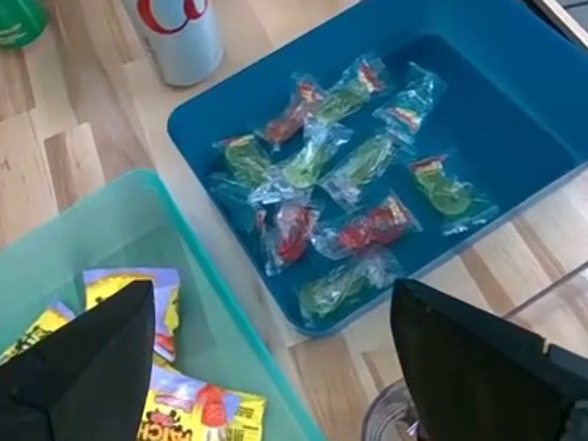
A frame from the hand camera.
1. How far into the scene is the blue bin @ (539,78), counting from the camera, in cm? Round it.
39 cm
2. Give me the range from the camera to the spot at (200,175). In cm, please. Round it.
39 cm
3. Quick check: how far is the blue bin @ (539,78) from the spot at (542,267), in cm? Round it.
13 cm
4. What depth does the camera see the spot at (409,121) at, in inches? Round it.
15 in
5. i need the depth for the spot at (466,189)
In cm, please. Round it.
38 cm
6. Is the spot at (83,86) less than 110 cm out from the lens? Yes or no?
yes
